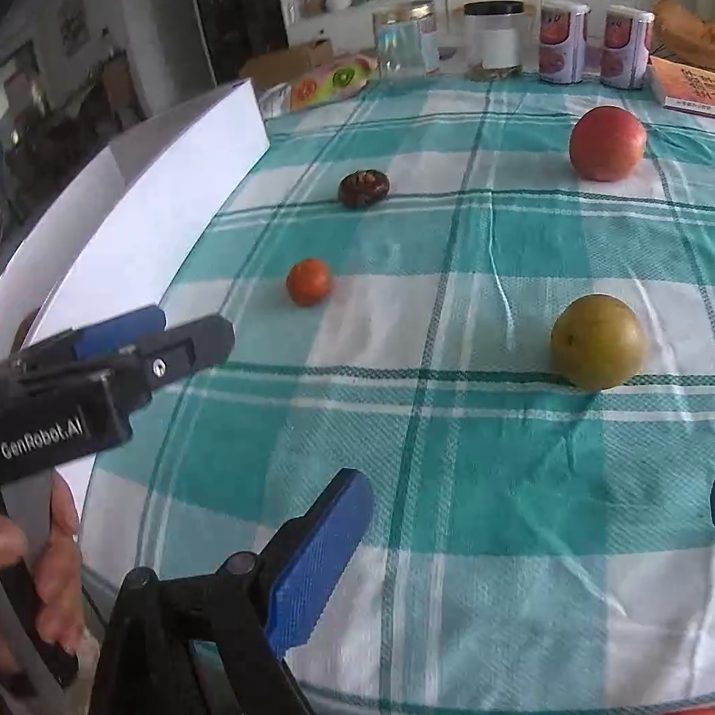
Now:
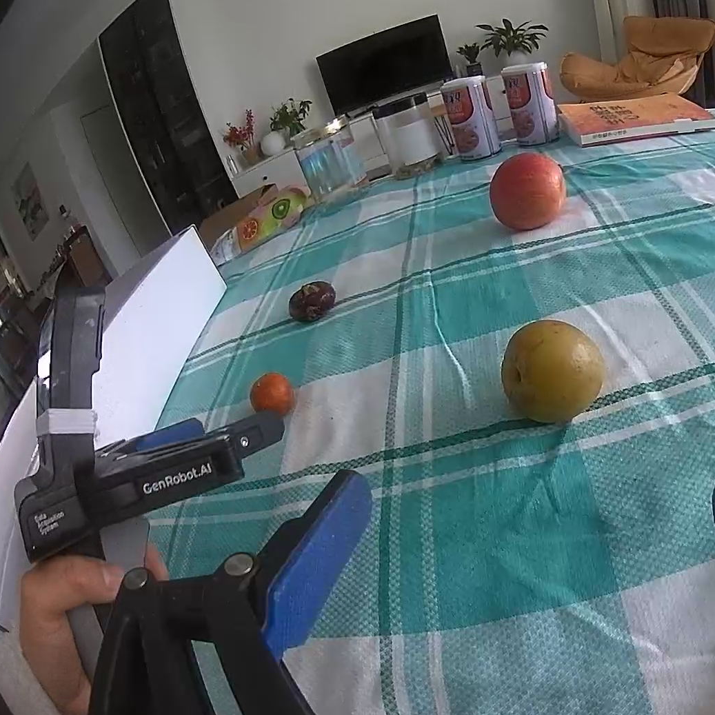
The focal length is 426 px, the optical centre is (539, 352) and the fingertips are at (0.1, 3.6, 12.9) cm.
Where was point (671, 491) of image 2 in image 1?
[670, 481]
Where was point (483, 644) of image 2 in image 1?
[483, 574]
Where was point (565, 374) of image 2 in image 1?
[614, 354]
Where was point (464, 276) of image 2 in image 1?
[524, 208]
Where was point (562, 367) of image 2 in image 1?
[613, 348]
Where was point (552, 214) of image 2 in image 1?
[624, 174]
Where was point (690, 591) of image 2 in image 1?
[661, 571]
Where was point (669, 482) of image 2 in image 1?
[670, 472]
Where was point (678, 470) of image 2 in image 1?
[679, 464]
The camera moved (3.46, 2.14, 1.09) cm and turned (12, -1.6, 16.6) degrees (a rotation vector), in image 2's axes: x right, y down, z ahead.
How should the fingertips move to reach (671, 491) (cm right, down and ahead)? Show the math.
In image 1: (670, 481)
Lens distortion: small
Without the rotation = (670, 481) rotated by (-12, 1.6, -16.6) degrees = (742, 537)
Disparity in x = 742 − 671 = 71 px
Pixels from centre = 742 − 539 = 203 px
Depth = (focal length × move right − pixels from centre × move ahead) / disparity = (426 × 3.46 − 203 × 1.09) / 71 = (1473.96 − 221.27) / 71 = 1252.69 / 71 = 17.6 cm
Right of the camera ≈ 5.9 cm
Down from the camera ≈ 6.2 cm
From the fingertips = (right, down, depth) − fingertips = (5.9, 6.2, 17.6) − (0.1, 3.6, 12.9) = (5.8, 2.6, 4.7) cm
If I closed now, would that point be between the fingertips? no
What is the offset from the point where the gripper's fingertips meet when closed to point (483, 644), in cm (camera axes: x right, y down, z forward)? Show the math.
In image 1: (483, 574)
Lens distortion: too large to triangulate
Depth by eye ≈ 13.4 cm
Right of the camera ≈ -2.1 cm
Down from the camera ≈ 11.2 cm
From the fingertips = (right, down, depth) − fingertips = (-2.1, 11.2, 13.4) − (0.1, 3.6, 12.9) = (-2.2, 7.6, 0.5) cm
If I closed now, would that point be between the fingertips? no
